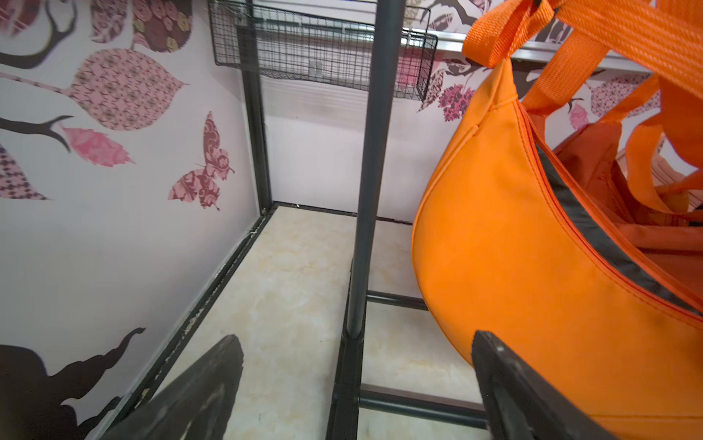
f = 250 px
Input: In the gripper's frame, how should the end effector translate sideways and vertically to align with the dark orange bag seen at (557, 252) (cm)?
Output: right: 17.4 and down: 3.6
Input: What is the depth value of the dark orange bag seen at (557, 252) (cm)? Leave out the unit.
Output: 20.9
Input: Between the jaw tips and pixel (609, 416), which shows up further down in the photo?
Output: pixel (609, 416)
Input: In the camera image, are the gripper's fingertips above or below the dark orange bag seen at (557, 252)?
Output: below
